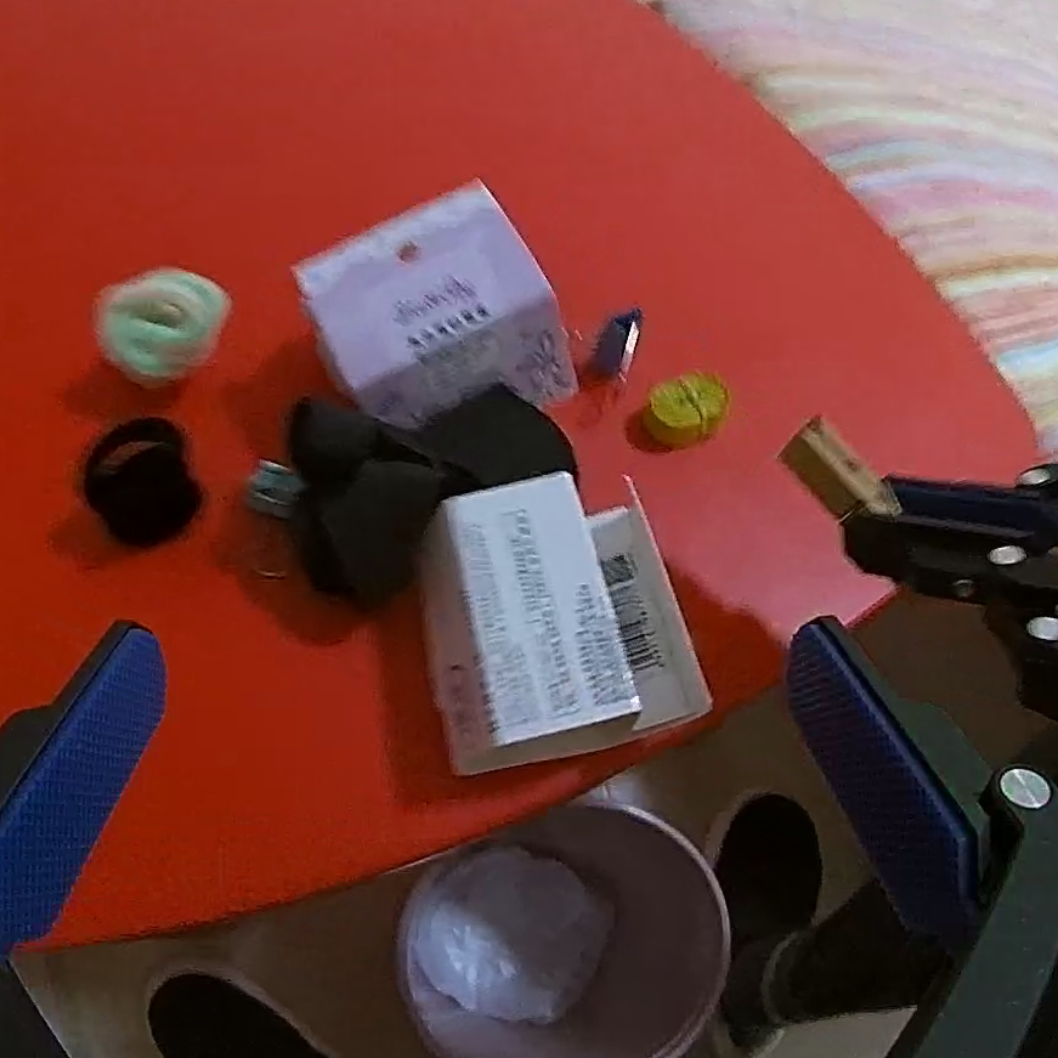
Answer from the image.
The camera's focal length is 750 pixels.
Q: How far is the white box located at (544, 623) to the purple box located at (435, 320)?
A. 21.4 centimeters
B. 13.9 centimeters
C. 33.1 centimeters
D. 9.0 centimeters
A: D
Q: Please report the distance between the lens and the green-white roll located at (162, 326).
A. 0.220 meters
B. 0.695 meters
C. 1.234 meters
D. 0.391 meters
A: A
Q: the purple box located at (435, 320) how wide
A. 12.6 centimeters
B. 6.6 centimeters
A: B
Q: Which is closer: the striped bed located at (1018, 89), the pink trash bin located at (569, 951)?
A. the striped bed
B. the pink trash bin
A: B
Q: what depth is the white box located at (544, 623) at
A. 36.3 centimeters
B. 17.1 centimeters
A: B
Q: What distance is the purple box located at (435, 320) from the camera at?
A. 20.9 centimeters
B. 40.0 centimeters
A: A
